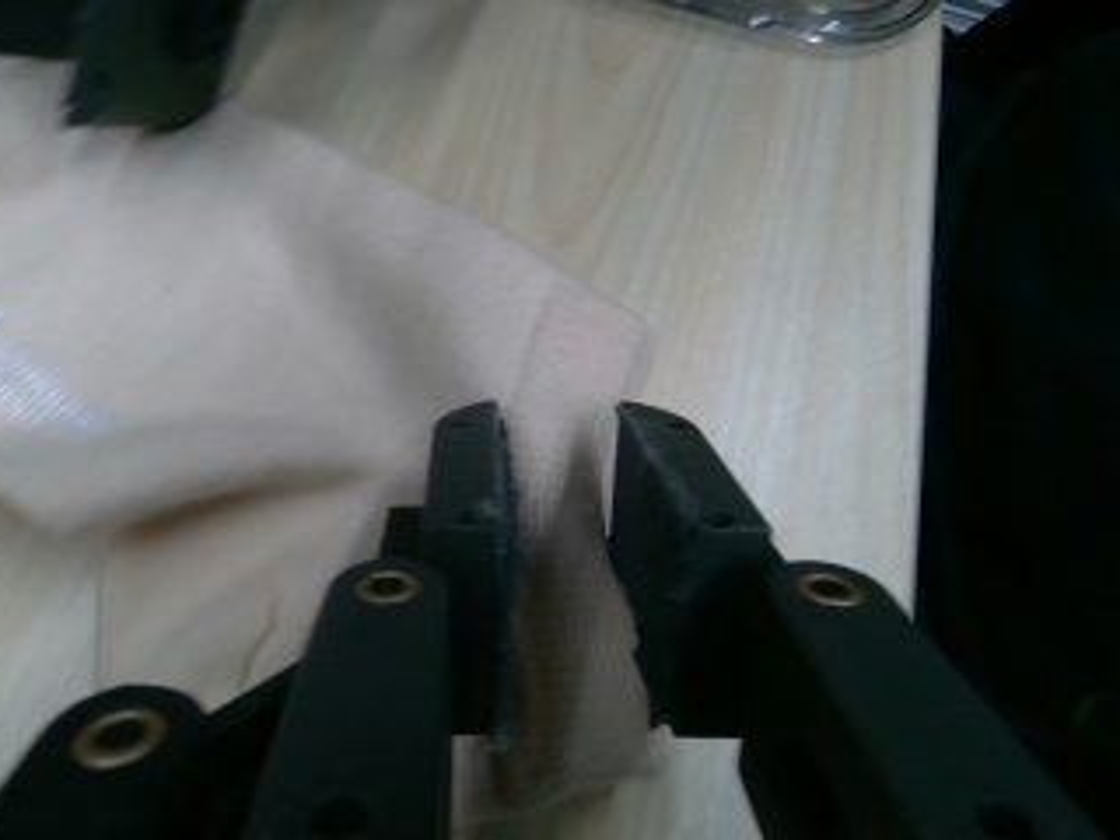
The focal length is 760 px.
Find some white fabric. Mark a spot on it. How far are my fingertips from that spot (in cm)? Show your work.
Where the fingertips would meet: pixel (558, 470), depth: about 11.4 cm
White fabric: pixel (152, 330), depth: about 10.5 cm
Forward = object depth - fingertip depth = 10.5 - 11.4 = -0.9 cm
Right of the fingertips: about -5.7 cm
Down from the fingertips: about -2.0 cm
Total distance = sqrt(forward^2 + right^2 + down^2) = sqrt((-0.9)^2 + (-5.7)^2 + (-2.0)^2) = 6.1 cm
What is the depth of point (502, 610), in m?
0.07
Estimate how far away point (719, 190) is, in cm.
14.5
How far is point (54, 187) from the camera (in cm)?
11.4
